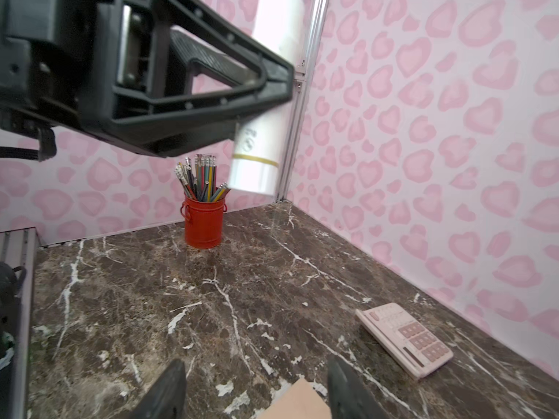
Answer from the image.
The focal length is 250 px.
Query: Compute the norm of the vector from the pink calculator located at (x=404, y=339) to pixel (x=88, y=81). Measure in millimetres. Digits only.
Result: 516
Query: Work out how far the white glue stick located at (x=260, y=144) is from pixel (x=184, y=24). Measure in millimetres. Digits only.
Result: 58
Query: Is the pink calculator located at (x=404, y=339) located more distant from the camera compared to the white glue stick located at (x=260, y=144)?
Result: yes
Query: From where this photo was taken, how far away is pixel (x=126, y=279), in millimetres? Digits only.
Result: 438
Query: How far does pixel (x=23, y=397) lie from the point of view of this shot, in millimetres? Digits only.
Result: 258
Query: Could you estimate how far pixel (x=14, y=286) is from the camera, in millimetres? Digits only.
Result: 255
